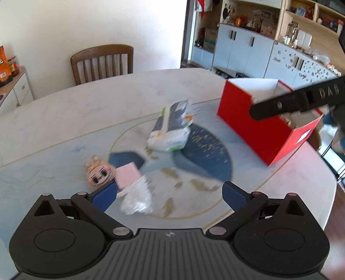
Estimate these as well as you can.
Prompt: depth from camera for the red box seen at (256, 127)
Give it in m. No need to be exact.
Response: Around 0.33 metres.

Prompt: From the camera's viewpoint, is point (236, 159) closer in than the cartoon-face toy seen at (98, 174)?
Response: nope

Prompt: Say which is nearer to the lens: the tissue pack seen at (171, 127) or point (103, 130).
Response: Closer: the tissue pack seen at (171, 127)

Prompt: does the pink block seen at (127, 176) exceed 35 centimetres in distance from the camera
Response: nope

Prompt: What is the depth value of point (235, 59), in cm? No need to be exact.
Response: Its depth is about 215 centimetres.

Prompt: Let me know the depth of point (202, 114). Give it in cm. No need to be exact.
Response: Roughly 44 centimetres from the viewpoint.

